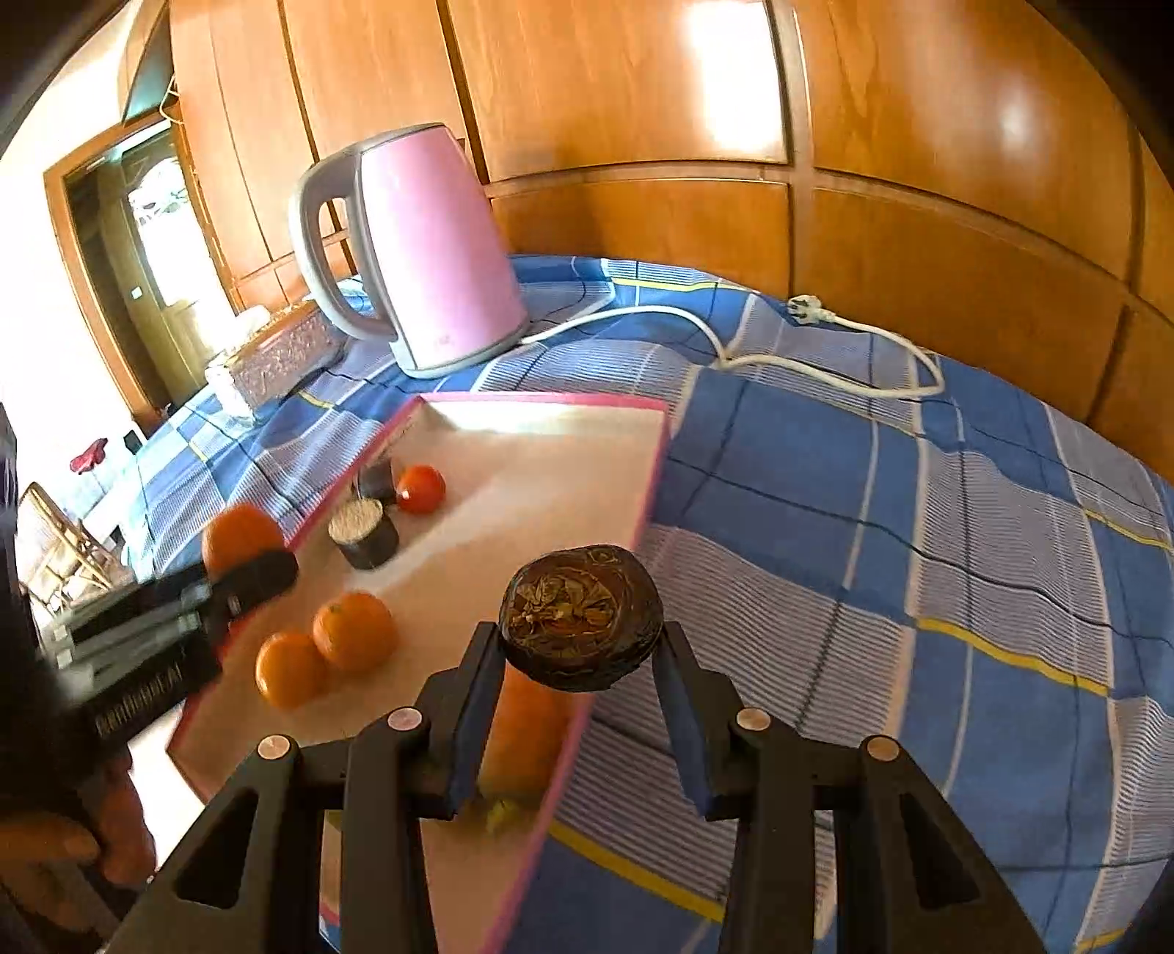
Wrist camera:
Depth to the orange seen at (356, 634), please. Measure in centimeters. About 17.7 centimeters
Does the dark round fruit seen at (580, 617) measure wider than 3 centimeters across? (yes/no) Yes
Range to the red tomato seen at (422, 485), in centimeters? About 25.2 centimeters
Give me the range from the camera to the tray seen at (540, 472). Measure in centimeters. About 27.3 centimeters
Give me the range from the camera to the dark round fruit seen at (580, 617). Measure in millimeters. About 108 millimeters
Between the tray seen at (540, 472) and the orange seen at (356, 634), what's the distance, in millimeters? About 144 millimeters
